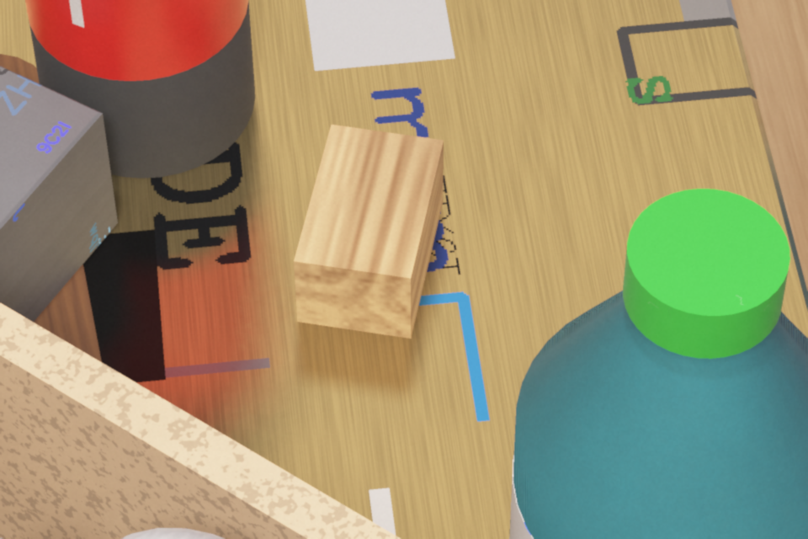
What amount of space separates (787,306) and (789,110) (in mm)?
1149

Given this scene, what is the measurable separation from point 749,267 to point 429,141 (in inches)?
9.29

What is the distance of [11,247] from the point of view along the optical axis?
2.259ft

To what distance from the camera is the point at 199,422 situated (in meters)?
0.552

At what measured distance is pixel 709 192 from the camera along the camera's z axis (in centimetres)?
50.8

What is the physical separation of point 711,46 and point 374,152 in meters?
0.117

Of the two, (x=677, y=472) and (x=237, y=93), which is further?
(x=237, y=93)

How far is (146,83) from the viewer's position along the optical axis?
0.719 meters

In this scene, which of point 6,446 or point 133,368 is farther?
point 133,368

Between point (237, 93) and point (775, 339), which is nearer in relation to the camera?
point (775, 339)

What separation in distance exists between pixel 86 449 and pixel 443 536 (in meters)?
0.136

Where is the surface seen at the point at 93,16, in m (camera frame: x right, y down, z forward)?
(-0.080, -0.065, 0.700)

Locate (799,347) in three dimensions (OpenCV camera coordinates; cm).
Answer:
(7.7, 1.5, 52.5)

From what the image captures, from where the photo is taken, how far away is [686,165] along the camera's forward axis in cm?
75.1

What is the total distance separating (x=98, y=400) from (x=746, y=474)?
13.4 centimetres

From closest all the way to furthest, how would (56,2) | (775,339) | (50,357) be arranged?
(775,339) < (50,357) < (56,2)

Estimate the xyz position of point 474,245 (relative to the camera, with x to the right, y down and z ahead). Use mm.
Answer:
(19, -6, 734)

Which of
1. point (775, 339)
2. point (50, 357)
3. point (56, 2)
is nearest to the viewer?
point (775, 339)

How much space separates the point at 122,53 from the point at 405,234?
0.289 feet

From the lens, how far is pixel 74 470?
58.0cm

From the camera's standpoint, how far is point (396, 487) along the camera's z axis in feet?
2.251

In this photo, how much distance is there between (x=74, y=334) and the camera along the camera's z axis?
716 millimetres

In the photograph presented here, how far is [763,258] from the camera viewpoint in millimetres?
498
